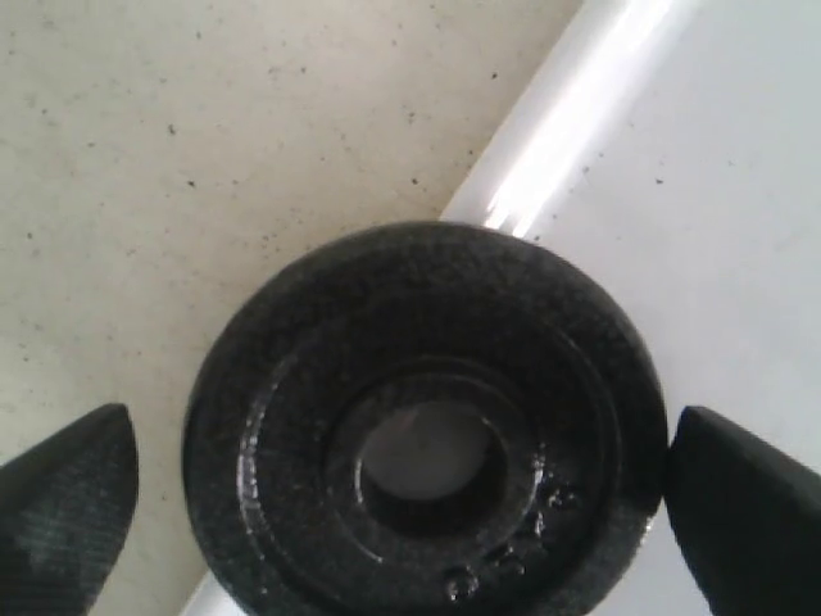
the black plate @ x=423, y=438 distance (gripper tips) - 1.1 cm
